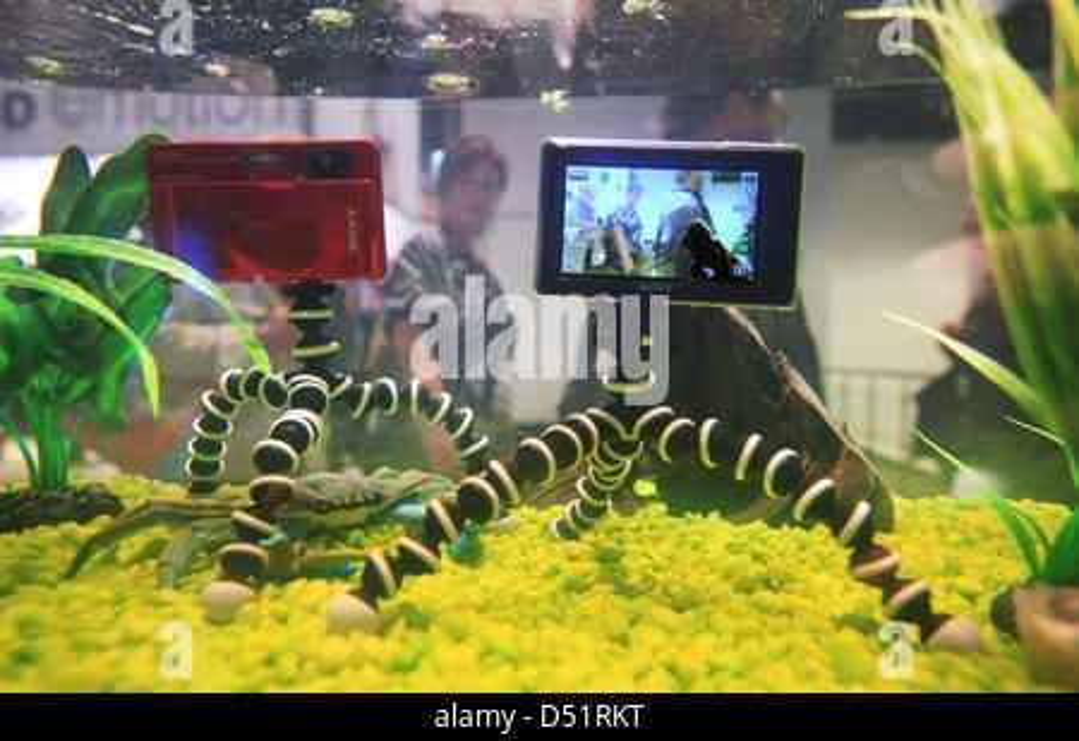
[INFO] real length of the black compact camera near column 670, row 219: 9.4 centimetres
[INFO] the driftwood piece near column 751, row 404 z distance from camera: 33.5 centimetres
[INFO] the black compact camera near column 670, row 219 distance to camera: 25.5 centimetres
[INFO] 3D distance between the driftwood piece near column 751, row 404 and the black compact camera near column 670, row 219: 12.0 centimetres
